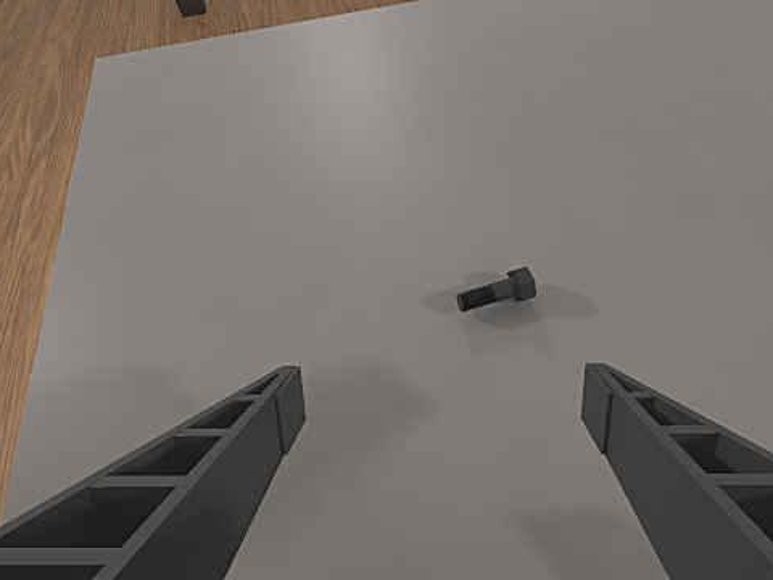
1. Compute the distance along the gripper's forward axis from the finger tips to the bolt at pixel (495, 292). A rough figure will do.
about 2 inches
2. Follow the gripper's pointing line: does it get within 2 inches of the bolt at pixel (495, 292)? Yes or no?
yes
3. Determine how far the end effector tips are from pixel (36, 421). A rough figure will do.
about 6 inches
